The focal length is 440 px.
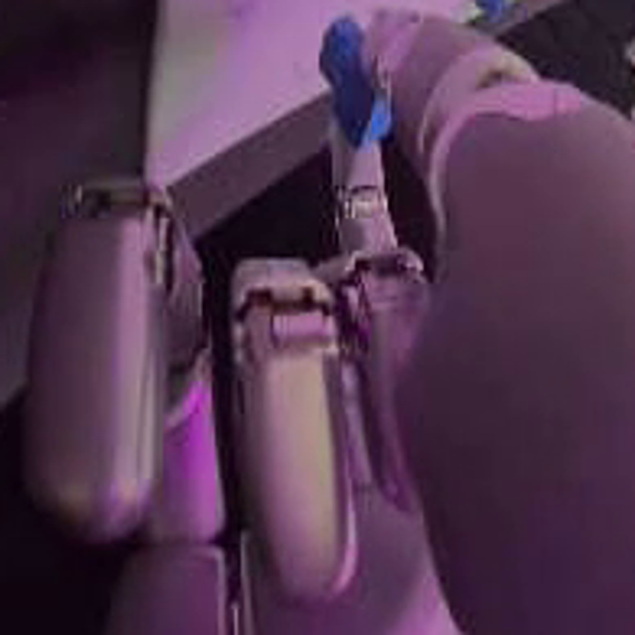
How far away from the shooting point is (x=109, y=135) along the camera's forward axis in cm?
13.8

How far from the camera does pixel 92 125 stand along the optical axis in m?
0.129

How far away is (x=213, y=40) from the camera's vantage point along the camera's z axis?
12.7 cm

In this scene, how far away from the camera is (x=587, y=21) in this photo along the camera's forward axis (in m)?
1.344

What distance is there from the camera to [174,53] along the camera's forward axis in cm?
12.1

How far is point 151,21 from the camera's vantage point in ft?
0.364

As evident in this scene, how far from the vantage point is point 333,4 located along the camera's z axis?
151 mm
